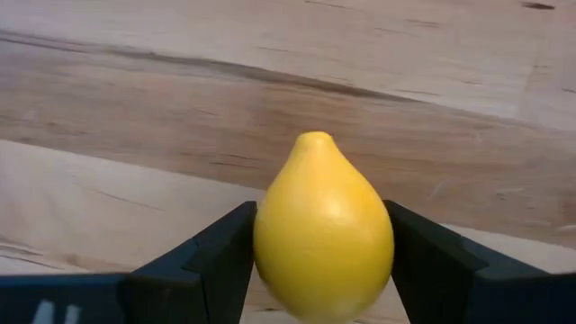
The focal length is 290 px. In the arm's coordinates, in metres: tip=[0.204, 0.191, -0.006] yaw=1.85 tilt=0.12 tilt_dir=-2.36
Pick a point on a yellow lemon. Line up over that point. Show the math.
Yellow lemon: at (325, 238)
Spot straight below the gripper: (317, 213)
Error right in the image ≈ 0.001 m
Error up in the image ≈ 0.008 m (measured parallel to the ground, though from here the point appears below the landing spot)
Image right, in the arm's axes = (cos(yaw), sin(yaw)) = (cos(1.85), sin(1.85)) = (-0.276, 0.961)
Image up, in the arm's axes = (-sin(yaw), cos(yaw)) = (-0.961, -0.276)
Move = error right × image right + error up × image up = 0.001 × (-0.276, 0.961) + 0.008 × (-0.961, -0.276) = (-0.008, -0.001) m
Goal = tip + move = (0.204, 0.191) + (-0.008, -0.001) = (0.196, 0.190) m
Distance to move = √((-0.008)² + (-0.001)²) = 0.008 m
Lined up before moving (within 0.02 m)? 0.008 < 0.02, so yes
